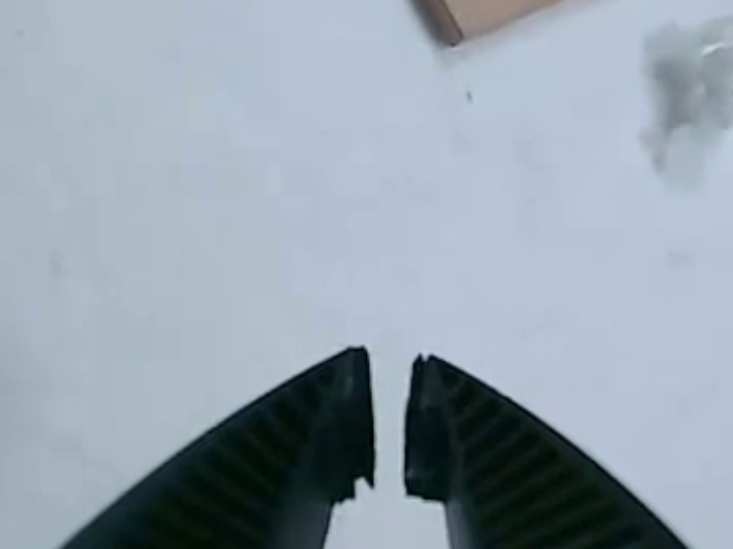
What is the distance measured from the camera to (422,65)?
0.257 metres

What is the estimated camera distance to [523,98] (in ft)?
0.880

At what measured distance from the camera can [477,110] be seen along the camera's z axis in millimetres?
262

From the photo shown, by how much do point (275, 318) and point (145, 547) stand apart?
0.133 metres

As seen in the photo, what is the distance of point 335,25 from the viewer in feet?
0.817

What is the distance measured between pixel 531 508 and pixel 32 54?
0.557ft

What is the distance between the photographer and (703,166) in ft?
0.949

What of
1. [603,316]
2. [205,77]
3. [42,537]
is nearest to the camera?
[42,537]

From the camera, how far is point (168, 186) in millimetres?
227

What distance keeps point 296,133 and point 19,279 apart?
7.5 centimetres

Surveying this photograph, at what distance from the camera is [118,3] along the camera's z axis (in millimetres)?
229

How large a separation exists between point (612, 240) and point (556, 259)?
0.021 m

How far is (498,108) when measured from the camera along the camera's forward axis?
0.265m

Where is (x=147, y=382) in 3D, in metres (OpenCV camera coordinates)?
(-0.050, 0.025, 0.218)

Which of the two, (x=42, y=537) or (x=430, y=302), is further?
(x=430, y=302)

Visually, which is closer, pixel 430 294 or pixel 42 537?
pixel 42 537

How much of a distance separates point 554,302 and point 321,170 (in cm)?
7.7

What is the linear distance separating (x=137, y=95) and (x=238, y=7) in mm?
36

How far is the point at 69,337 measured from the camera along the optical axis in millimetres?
214

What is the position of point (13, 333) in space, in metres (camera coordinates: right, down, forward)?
(-0.076, 0.013, 0.210)

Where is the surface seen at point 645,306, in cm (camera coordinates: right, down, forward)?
(8.3, 1.0, 27.3)

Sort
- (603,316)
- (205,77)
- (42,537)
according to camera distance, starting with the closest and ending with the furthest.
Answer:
1. (42,537)
2. (205,77)
3. (603,316)
